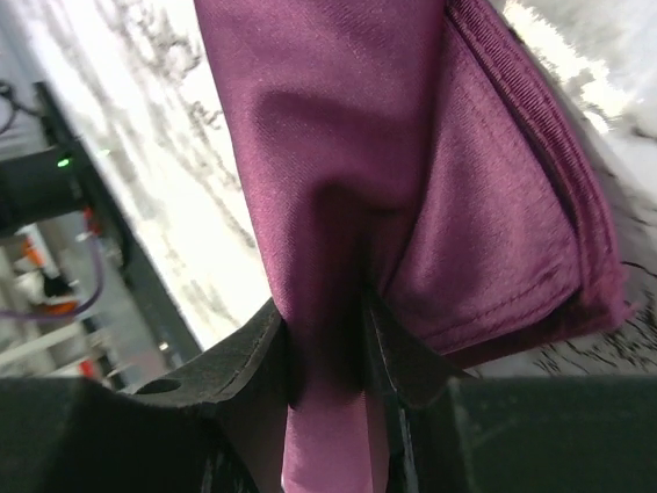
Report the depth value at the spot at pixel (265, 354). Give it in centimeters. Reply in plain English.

The spot at pixel (265, 354) sits about 9.3 cm away.

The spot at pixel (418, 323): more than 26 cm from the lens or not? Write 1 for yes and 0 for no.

0

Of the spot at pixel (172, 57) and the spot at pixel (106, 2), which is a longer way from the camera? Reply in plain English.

The spot at pixel (106, 2) is more distant.

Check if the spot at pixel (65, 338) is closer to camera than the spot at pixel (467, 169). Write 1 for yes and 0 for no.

0

